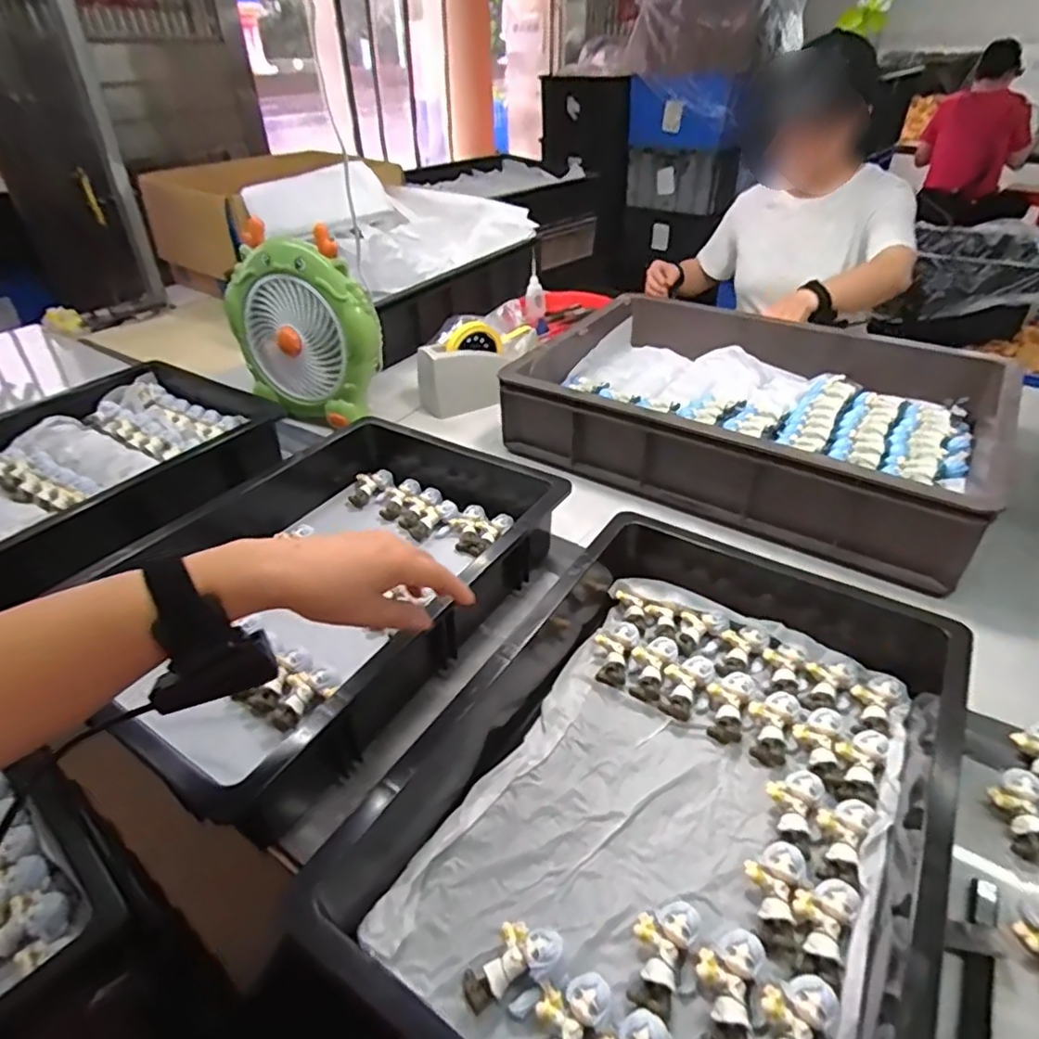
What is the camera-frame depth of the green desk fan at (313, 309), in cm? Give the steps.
Opposite edges: (254, 216), (335, 428)
Real size across the line of sight ≈ 34.9 cm
Size in pixels = √((335 - 254)² + (428 - 216)²) = 227 px
Focal length ≈ 620 px
Depth = focal length × real size / size in pixels = 620 × 34.9 / 227 = 95.3 cm
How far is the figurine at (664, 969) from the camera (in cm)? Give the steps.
Opposite edges: (678, 900), (643, 1007)
Real size across the line of sight ≈ 6.8 cm
Size in pixels = √((678 - 643)² + (1007 - 900)²) = 113 px
Depth = focal length × real size / size in pixels = 620 × 6.8 / 113 = 37.3 cm
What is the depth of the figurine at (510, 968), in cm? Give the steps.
Opposite edges: (543, 928), (474, 1013)
Real size across the line of sight ≈ 6.4 cm
Size in pixels = √((543 - 474)² + (1013 - 928)²) = 109 px
Depth = focal length × real size / size in pixels = 620 × 6.4 / 109 = 36.4 cm
